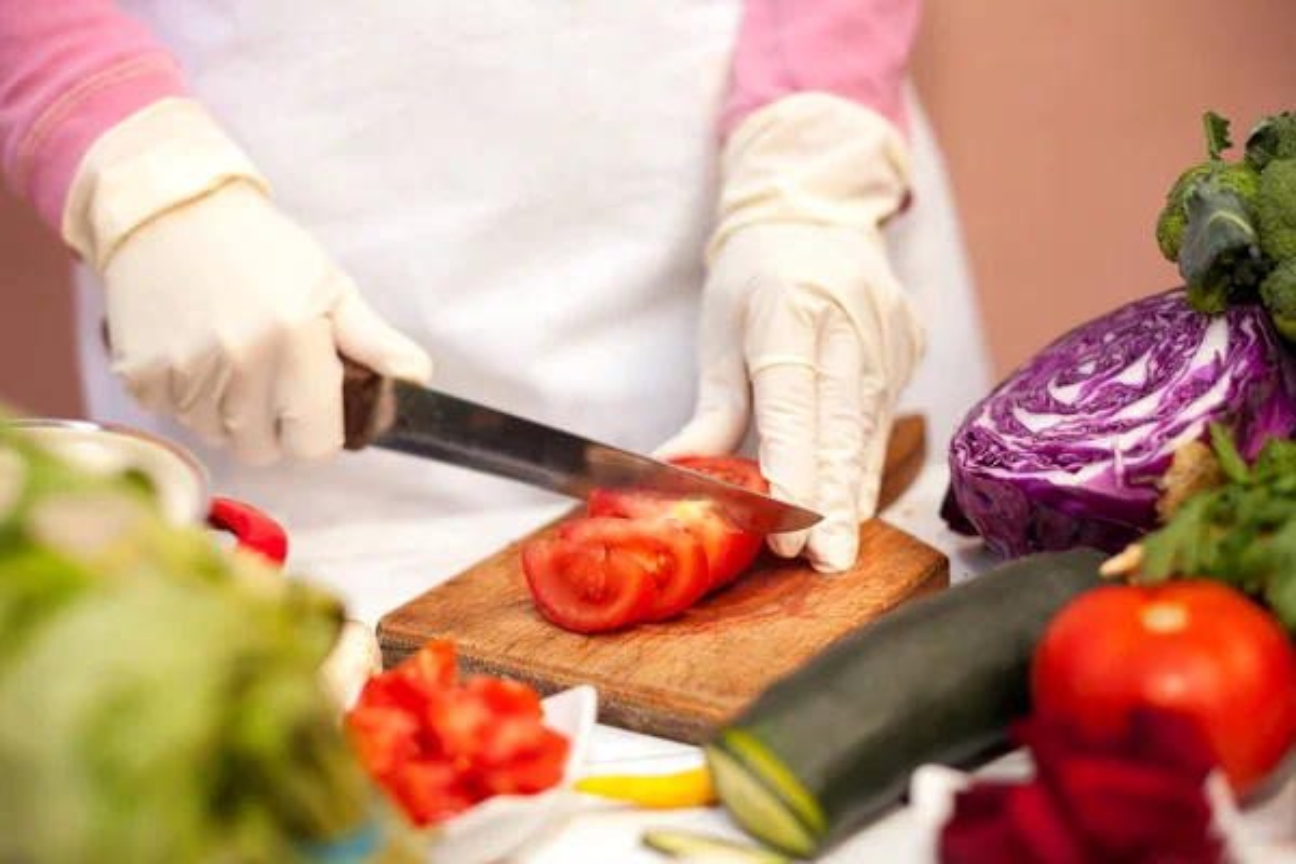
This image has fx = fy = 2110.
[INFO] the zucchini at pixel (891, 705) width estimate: 5.6 cm
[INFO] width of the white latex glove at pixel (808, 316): 9.7 cm
